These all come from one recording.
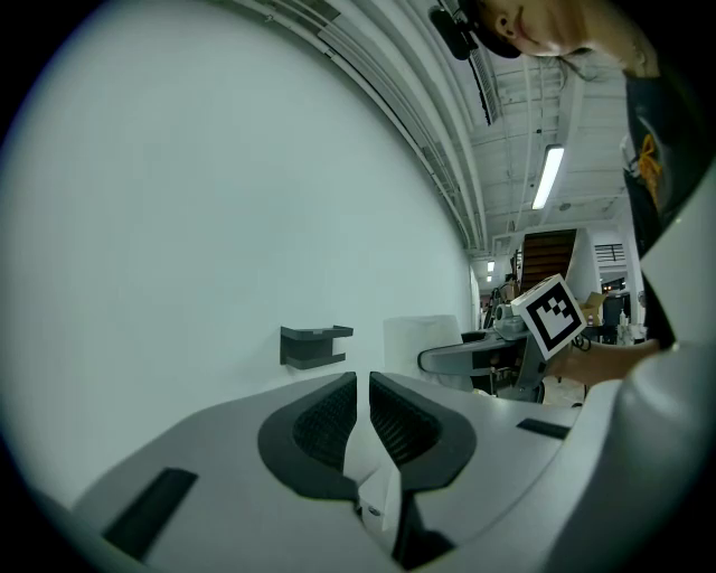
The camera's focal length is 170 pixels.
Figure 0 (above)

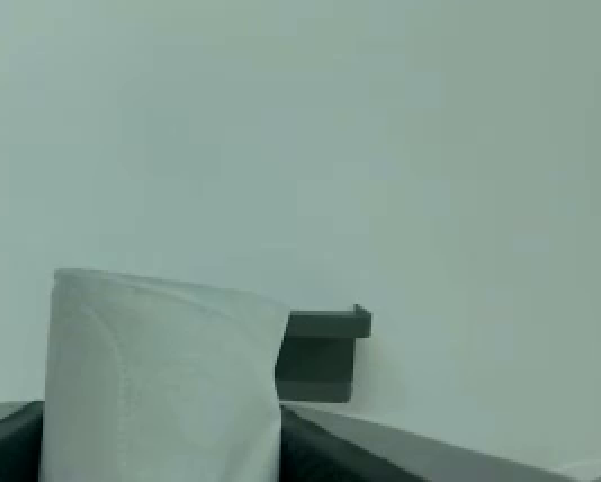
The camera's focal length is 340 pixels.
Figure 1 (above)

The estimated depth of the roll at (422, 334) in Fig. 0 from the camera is 0.193 m.
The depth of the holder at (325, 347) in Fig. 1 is 0.403 m.
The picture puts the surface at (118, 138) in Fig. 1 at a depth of 0.433 m.
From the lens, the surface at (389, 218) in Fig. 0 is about 0.851 m away.
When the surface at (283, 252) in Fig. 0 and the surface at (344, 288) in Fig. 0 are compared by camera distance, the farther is the surface at (344, 288) in Fig. 0.
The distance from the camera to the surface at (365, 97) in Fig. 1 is 0.442 m.
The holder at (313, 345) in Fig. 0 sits 0.426 m from the camera.
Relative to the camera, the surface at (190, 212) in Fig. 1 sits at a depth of 0.426 m.
